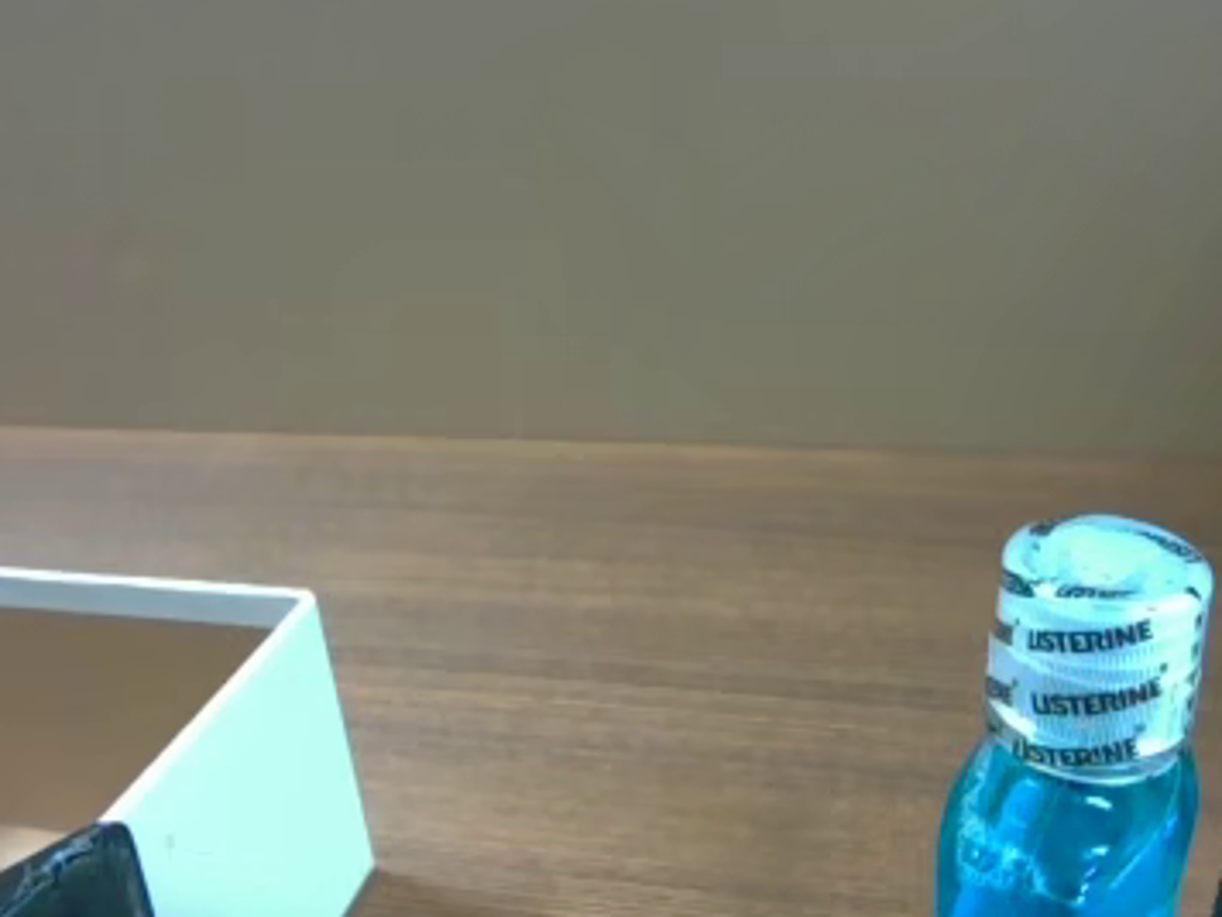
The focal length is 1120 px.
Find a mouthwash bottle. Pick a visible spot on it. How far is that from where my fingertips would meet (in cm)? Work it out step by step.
Where the fingertips would meet: pixel (708, 883), depth ≈ 9.5 cm
Mouthwash bottle: pixel (1076, 798), depth ≈ 16.6 cm
Forward = object depth − fingertip depth = 16.6 − 9.5 = 7.1 cm
Right of the fingertips ≈ 5.5 cm
Down from the fingertips ≈ 1.4 cm
Total distance = √(forward² + right² + down²) = √(7.1² + 5.5² + 1.4²) = 9.1 cm
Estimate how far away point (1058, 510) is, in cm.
55.5
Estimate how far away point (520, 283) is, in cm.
61.1
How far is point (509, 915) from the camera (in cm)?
33.5
